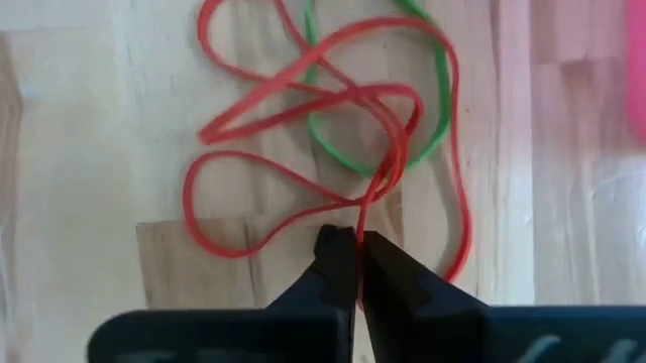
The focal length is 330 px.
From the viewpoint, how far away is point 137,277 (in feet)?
0.351

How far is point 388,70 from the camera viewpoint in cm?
10.3

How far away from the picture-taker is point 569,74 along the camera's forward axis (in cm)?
10.3

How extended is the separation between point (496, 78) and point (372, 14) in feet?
0.143

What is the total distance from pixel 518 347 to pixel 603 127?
102mm

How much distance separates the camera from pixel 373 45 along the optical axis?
4.01 inches

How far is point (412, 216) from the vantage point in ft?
0.349

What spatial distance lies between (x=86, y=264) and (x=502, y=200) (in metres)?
0.138

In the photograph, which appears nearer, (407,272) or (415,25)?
(407,272)

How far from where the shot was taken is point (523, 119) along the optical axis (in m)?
0.104

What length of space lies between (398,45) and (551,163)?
0.063 metres

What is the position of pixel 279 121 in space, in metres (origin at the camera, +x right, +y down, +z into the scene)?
(-0.016, -0.019, 0.103)

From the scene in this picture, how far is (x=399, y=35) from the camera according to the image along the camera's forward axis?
0.334 feet

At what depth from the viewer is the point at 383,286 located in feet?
0.242

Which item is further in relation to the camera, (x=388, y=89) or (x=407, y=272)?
(x=388, y=89)

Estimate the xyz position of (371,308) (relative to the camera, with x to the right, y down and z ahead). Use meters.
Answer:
(0.011, 0.032, 0.084)

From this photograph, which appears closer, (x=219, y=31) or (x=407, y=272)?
(x=407, y=272)
